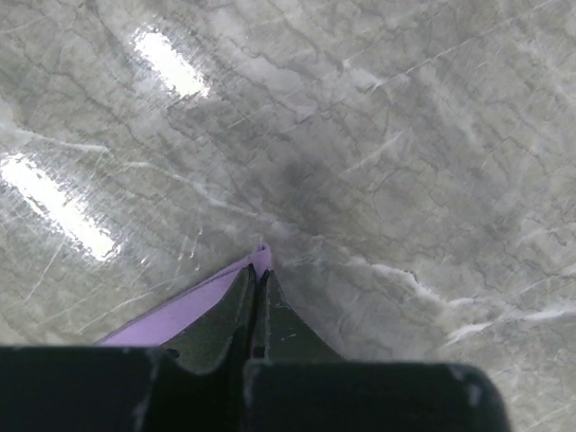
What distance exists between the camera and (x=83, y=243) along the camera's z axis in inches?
6.17

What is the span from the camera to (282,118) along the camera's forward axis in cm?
15.8

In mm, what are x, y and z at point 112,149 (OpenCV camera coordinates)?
(-65, -24, 151)

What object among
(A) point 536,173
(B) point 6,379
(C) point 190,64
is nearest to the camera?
(B) point 6,379

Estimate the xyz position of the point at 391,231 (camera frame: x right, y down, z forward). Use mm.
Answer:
(43, 7, 174)

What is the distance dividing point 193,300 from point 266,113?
79mm

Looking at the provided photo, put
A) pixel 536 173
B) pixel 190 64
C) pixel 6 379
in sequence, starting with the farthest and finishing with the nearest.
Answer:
1. pixel 536 173
2. pixel 190 64
3. pixel 6 379

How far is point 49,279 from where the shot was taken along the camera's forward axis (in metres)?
0.158

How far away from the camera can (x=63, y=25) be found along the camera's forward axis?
140 millimetres

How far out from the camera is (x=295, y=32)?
15.2 centimetres

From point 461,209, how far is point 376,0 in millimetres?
89

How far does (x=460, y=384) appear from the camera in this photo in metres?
0.032

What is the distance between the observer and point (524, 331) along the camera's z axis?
19.6cm

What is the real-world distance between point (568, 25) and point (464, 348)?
0.466 feet

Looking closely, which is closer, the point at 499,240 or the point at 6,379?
the point at 6,379

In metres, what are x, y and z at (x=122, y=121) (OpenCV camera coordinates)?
(-0.060, -0.034, 0.150)

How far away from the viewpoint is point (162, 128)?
15.2cm

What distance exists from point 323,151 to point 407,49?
0.162ft

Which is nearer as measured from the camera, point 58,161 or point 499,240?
point 58,161

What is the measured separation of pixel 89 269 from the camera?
0.523 ft

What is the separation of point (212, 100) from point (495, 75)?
111 millimetres

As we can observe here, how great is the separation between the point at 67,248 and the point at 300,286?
93 mm

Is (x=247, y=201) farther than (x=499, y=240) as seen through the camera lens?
No
